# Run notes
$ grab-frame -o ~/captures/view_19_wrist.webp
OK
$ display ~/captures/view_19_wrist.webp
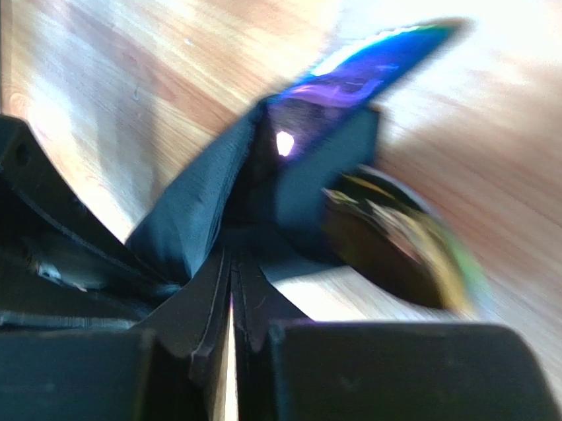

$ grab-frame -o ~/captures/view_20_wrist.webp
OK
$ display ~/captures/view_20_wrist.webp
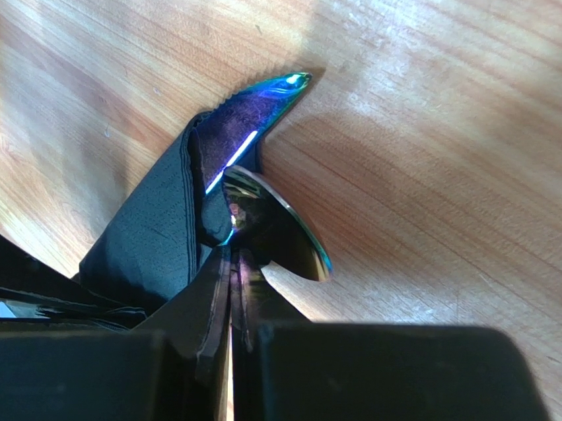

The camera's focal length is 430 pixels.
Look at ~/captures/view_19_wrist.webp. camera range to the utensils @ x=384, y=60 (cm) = 10
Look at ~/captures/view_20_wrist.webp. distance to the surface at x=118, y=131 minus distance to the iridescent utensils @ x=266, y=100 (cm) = 5
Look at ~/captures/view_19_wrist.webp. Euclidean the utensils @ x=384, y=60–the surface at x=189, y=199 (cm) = 9
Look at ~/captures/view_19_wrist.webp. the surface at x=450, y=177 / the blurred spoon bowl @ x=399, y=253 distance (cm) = 3
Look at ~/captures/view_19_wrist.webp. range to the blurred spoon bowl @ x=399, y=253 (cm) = 12
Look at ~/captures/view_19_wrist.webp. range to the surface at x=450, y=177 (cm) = 10
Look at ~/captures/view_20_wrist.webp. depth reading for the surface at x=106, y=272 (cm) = 20
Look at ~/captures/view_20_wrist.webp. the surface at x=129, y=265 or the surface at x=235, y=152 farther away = surface at x=129, y=265
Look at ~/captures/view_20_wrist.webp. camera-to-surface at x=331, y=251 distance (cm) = 13
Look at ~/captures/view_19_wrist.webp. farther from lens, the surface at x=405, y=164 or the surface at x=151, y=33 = surface at x=151, y=33
